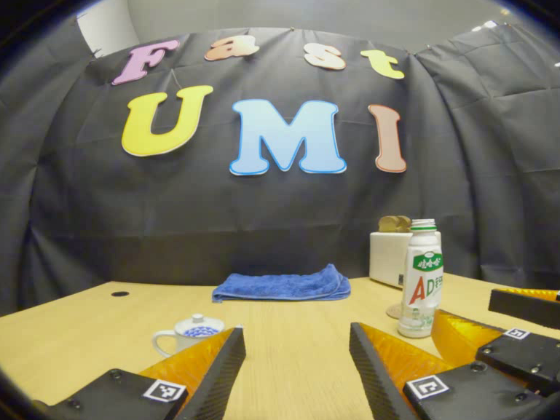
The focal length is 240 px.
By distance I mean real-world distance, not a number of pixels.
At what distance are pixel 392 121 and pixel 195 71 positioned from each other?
2.882ft

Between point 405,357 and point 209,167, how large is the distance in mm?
780

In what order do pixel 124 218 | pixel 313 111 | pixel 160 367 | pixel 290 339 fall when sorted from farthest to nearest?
pixel 313 111 → pixel 124 218 → pixel 290 339 → pixel 160 367

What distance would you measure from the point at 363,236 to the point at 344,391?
2.042 ft

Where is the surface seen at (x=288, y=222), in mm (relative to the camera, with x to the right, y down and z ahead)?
(28, 45, 747)

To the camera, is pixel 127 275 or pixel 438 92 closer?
pixel 127 275

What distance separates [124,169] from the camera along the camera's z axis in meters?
0.721

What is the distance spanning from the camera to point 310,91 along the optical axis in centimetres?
81.5

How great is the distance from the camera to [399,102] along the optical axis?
32.74 inches

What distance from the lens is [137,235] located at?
27.94 inches

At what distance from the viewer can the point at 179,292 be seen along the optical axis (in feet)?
2.087

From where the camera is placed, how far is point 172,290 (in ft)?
2.151

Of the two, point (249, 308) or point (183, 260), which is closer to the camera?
point (249, 308)

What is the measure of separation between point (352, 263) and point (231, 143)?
2.064ft

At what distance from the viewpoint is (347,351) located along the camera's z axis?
0.282m

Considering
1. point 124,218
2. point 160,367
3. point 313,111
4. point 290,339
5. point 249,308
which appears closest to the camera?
point 160,367

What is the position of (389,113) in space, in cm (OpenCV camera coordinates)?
(44.6, -47.4, 82.0)

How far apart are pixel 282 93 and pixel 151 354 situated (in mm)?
975

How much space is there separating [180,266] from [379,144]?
88.1 cm

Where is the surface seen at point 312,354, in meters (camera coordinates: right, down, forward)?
(0.047, 0.247, 0.285)

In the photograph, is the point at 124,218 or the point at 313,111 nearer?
the point at 124,218

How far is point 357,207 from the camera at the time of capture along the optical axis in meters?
0.762

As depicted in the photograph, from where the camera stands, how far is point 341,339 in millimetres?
327
